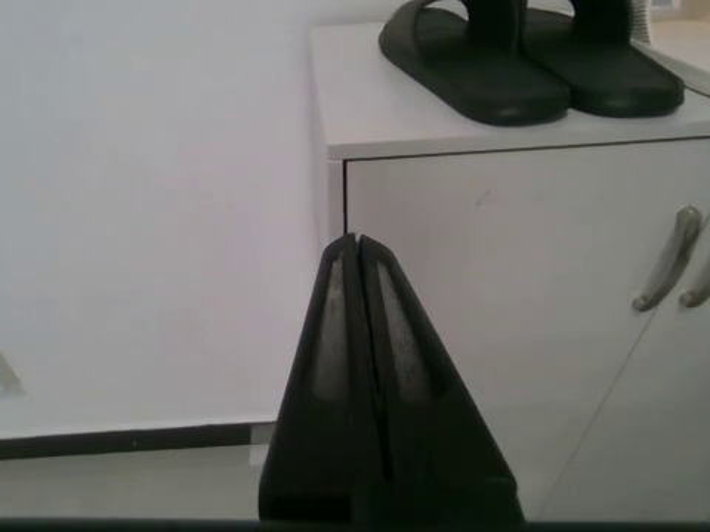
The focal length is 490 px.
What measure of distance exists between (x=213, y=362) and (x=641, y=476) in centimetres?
54.5

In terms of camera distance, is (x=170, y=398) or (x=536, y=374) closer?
(x=536, y=374)

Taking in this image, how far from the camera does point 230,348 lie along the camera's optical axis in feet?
2.213

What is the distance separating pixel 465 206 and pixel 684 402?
0.330 m

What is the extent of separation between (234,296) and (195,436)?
1.049ft

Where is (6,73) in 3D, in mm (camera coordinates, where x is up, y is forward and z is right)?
(183, 428, -330)

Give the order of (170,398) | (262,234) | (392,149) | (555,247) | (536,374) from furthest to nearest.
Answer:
(170,398)
(262,234)
(536,374)
(555,247)
(392,149)

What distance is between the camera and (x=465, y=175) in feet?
0.866

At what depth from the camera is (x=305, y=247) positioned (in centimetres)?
58.4

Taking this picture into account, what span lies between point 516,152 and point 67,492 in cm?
84.8

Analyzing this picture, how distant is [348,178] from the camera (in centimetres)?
25.2

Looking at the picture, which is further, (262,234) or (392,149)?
(262,234)

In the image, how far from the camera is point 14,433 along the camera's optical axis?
0.733 meters

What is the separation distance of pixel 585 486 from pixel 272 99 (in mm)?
531

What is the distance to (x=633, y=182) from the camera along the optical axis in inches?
11.33

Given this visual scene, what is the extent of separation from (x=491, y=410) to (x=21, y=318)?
585 millimetres

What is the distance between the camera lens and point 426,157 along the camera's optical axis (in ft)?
0.831

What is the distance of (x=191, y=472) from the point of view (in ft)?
2.555

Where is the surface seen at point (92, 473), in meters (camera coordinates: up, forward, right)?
(-0.348, 0.763, -0.440)

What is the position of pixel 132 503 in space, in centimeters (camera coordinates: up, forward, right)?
(-38.2, 73.8, -35.9)

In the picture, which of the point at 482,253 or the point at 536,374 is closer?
the point at 482,253

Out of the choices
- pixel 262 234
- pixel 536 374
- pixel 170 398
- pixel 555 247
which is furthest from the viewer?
pixel 170 398

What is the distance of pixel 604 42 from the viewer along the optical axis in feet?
1.090
